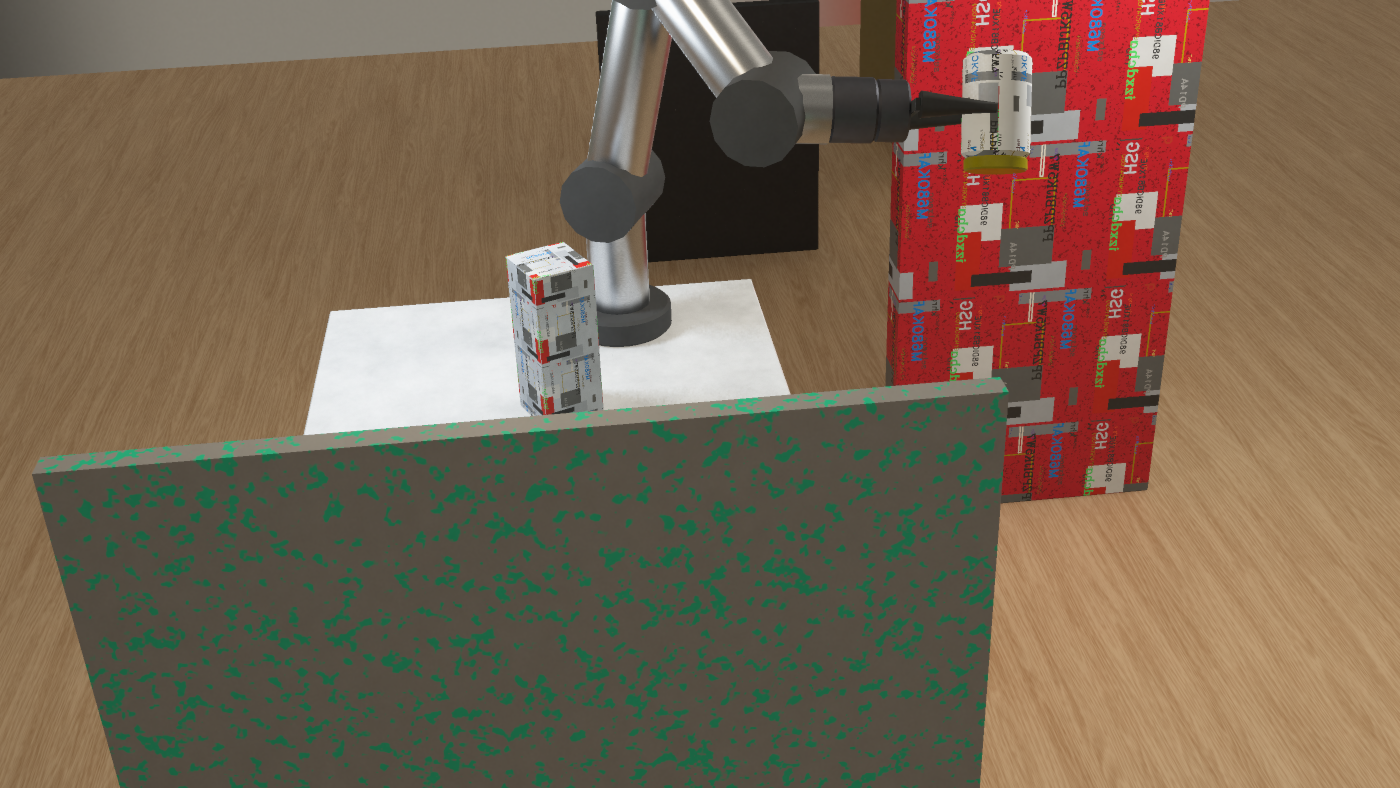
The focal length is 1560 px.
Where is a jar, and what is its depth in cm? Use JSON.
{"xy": [1011, 121], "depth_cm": 174.7}
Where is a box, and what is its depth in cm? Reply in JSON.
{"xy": [555, 330], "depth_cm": 177.9}
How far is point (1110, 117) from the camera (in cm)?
273.9
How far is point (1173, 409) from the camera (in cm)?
342.0
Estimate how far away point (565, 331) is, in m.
1.787
